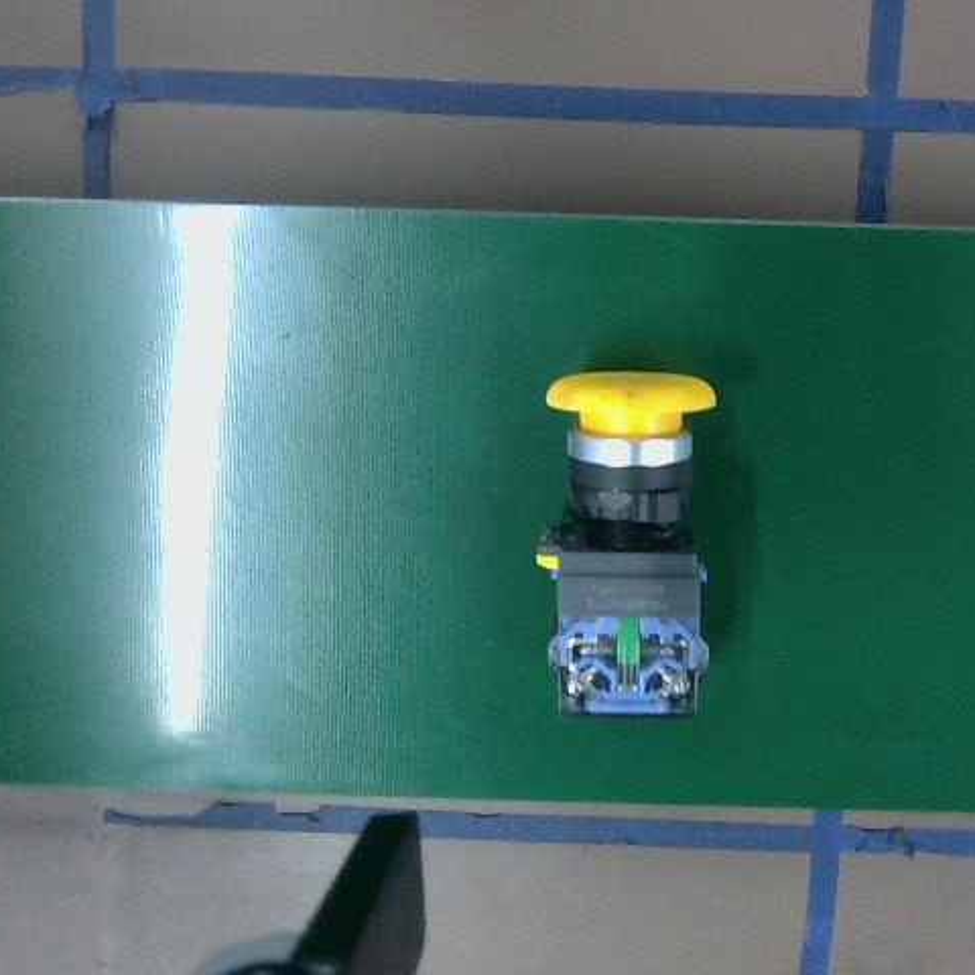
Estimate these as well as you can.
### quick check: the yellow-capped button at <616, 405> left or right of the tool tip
left

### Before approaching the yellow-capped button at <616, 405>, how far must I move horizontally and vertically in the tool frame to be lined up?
1.6 cm to the left, then 7.1 cm up

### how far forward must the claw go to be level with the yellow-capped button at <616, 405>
6.1 cm

